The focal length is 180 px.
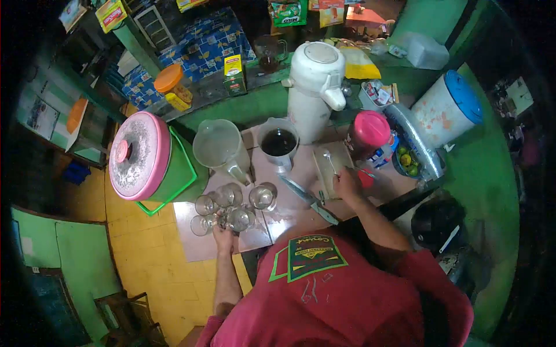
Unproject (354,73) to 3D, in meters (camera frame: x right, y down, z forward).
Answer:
(0.240, -0.347, 0.507)

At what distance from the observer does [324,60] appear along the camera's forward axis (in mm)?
331

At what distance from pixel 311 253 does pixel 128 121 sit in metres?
0.611

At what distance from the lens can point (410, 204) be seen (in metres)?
1.246

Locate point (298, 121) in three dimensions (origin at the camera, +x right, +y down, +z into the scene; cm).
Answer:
(4.8, -17.7, 57.4)

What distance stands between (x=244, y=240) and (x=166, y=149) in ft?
1.433

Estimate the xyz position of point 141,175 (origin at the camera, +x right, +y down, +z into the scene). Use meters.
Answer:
(-0.354, 0.001, 0.342)

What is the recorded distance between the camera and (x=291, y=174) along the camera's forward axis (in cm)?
71.8

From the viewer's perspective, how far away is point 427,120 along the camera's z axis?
1.782ft

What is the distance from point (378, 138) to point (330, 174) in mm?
206

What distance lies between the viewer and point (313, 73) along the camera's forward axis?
1.115 ft

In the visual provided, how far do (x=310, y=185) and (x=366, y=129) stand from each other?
321 mm

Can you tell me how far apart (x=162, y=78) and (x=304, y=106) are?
0.430 metres

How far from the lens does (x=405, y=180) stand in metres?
0.684

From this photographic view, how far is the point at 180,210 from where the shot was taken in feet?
2.205

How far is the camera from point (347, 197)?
1.665 ft

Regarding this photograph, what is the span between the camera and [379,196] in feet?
2.440

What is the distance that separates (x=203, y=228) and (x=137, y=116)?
1.541 feet
